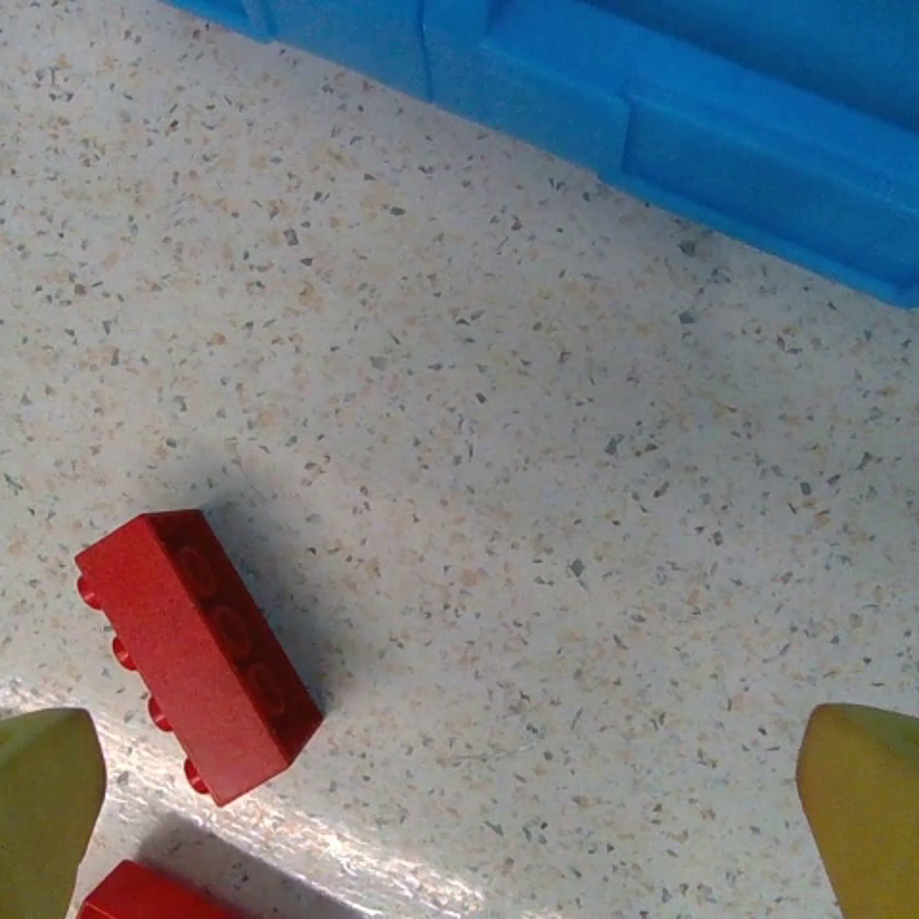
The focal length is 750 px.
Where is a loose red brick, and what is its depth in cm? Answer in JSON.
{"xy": [196, 653], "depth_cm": 16.2}
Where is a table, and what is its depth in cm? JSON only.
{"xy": [588, 481], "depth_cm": 18.7}
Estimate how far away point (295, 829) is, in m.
0.19
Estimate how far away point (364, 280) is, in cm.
19.2
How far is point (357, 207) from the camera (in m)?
0.19
